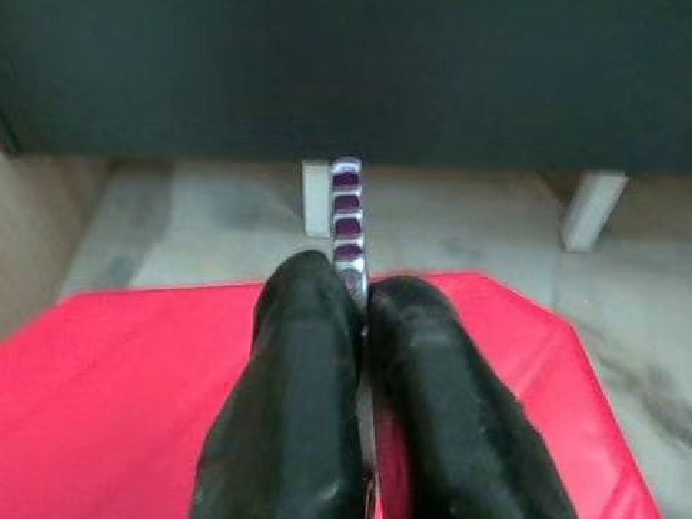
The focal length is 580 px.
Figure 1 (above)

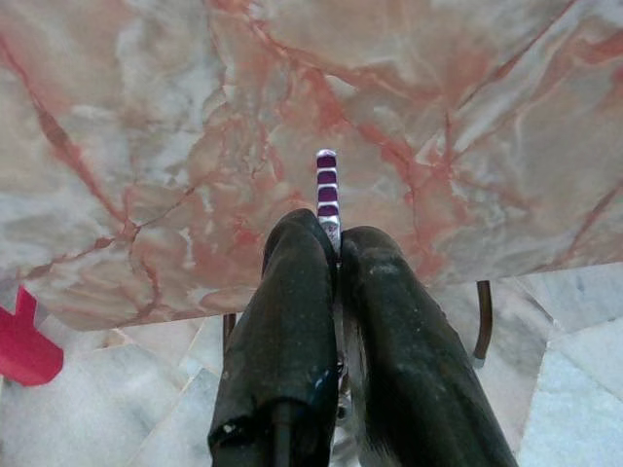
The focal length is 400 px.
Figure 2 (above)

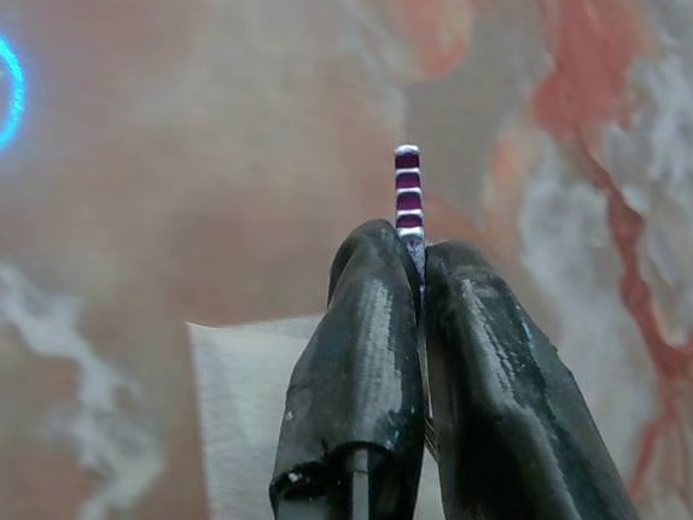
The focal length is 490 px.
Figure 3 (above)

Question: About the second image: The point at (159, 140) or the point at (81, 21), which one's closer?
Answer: the point at (81, 21)

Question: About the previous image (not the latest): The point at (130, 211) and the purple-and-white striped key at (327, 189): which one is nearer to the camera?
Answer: the purple-and-white striped key at (327, 189)

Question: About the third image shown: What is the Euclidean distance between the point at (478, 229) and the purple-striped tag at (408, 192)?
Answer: Approximately 5.9 centimeters.

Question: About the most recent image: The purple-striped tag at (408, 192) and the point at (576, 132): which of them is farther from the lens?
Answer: The point at (576, 132) lies farther out.

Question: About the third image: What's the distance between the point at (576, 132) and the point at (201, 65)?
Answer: My estimate is 12.3 centimeters.

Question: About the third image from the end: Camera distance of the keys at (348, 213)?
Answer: 10.9 centimeters from the camera.

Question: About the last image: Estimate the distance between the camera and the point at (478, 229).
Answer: Estimated at 15.1 centimeters.

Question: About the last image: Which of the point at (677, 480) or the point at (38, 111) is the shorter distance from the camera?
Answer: The point at (38, 111) is the nearer one.

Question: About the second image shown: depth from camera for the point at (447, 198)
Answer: It's about 43.2 centimeters away.

